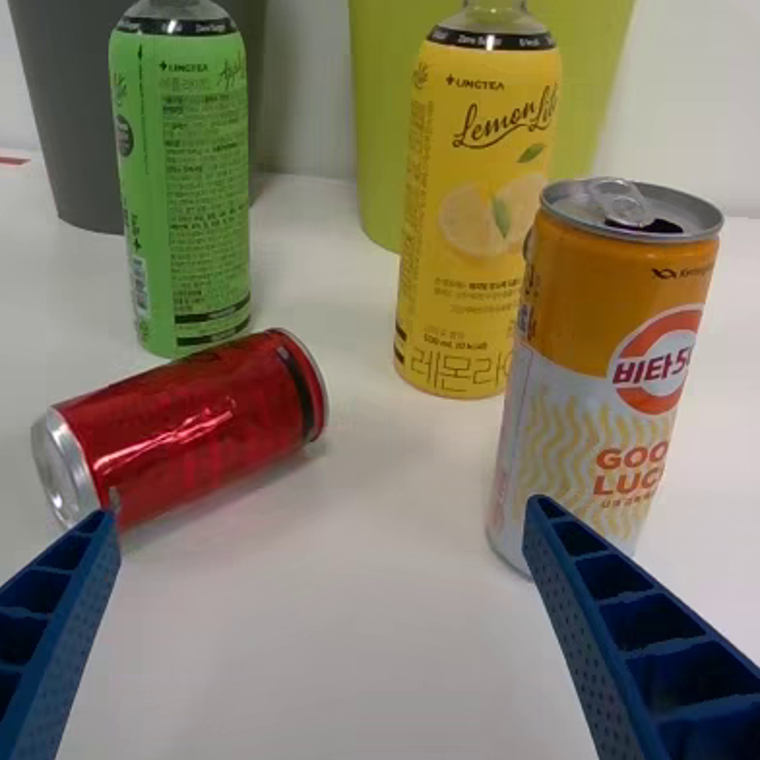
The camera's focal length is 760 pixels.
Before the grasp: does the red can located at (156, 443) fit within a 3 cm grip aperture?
No.
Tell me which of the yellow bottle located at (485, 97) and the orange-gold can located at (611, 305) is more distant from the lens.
The yellow bottle.
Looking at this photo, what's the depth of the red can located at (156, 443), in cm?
26.4 cm.
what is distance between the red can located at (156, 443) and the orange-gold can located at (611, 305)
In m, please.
0.156 m.
